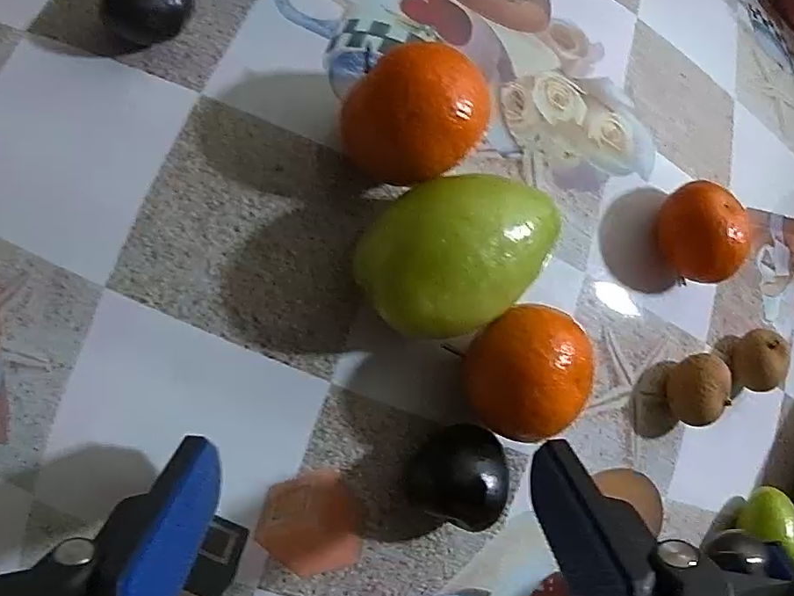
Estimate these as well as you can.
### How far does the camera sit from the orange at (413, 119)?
12.2 cm.

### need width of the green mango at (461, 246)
4.7 cm.

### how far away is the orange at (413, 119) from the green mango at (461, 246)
3.2 cm.

